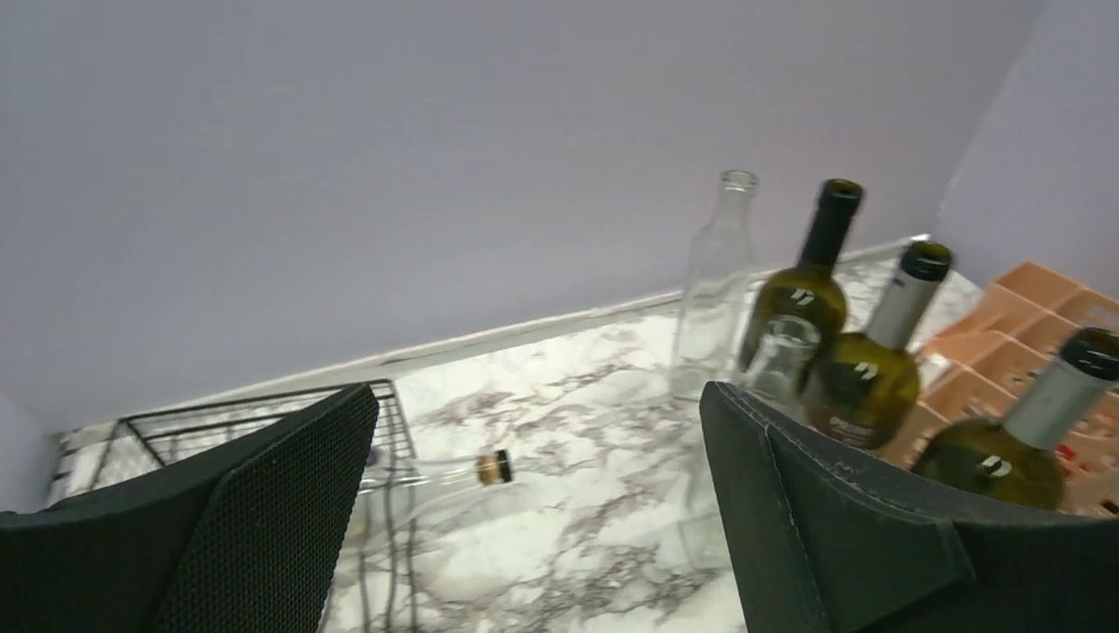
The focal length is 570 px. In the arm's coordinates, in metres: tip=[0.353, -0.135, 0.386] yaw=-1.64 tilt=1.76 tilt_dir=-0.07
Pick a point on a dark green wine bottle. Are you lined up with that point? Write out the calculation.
Dark green wine bottle: pixel (802, 293)
Going straight down, the gripper lands: below the image
Offset right in the image ≈ 0.197 m
Offset up in the image ≈ 0.250 m
Image right, in the arm's axes = (cos(yaw), sin(yaw)) = (cos(-1.64), sin(-1.64)) = (-0.069, -0.998)
Image up, in the arm's axes = (-sin(yaw), cos(yaw)) = (0.998, -0.069)
Move = offset right · image right + offset up · image up = 0.197 · (-0.069, -0.998) + 0.250 · (0.998, -0.069) = (0.236, -0.214) m
Goal = tip + move = (0.353, -0.135) + (0.236, -0.214) = (0.589, -0.349) m
Distance to move = √(0.236² + (-0.214)²) = 0.319 m
Lined up (within 0.02 m)? 0.319 ≥ 0.02, so no
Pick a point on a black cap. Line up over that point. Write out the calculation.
Black cap: pixel (927, 257)
Going straight down, the gripper lands: below the image
Offset right in the image ≈ 0.227 m
Offset up in the image ≈ 0.180 m
Image right, in the arm's axes = (cos(yaw), sin(yaw)) = (cos(-1.64), sin(-1.64)) = (-0.069, -0.998)
Image up, in the arm's axes = (-sin(yaw), cos(yaw)) = (0.998, -0.069)
Move = offset right · image right + offset up · image up = 0.227 · (-0.069, -0.998) + 0.180 · (0.998, -0.069) = (0.164, -0.239) m
Goal = tip + move = (0.353, -0.135) + (0.164, -0.239) = (0.517, -0.374) m
Distance to move = √(0.164² + (-0.239)²) = 0.290 m
Lined up to begin with (within 0.02 m)? 0.290 ≥ 0.02, so no
